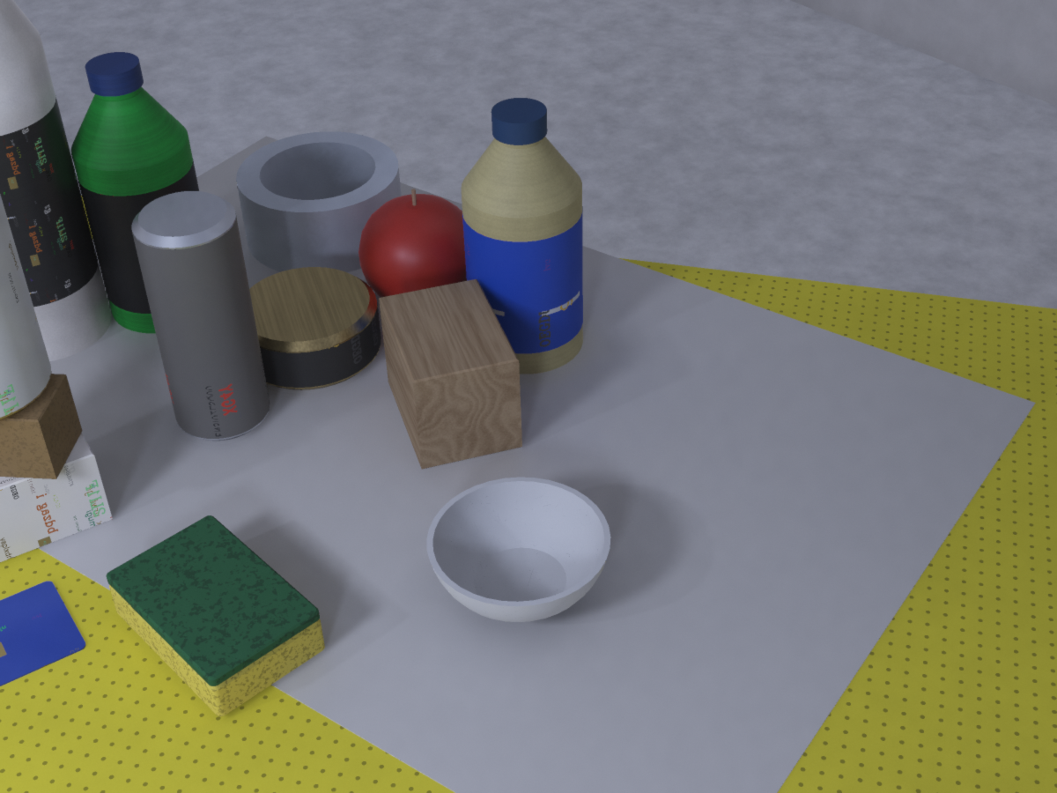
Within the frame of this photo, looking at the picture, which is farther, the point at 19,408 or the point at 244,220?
the point at 244,220

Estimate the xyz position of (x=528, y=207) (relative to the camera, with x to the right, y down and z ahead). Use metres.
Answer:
(0.000, -0.102, 0.774)

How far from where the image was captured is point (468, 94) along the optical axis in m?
3.14

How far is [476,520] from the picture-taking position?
0.72 m

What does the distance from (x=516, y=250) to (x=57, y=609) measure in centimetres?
30.3

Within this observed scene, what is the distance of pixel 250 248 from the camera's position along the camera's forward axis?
950 mm

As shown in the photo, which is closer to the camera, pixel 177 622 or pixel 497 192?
pixel 177 622

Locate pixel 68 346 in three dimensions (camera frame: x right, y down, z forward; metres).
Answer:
(-0.277, -0.030, 0.863)

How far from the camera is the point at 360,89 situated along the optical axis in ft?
10.42

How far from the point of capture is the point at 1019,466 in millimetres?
767

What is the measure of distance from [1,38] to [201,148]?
7.512 ft

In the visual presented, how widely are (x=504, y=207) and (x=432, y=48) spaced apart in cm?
265.8

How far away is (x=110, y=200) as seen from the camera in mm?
826

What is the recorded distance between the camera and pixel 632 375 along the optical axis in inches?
32.95

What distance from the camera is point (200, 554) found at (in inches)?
27.21

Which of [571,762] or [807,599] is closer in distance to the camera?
[571,762]

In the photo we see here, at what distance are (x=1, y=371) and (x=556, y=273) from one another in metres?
0.30
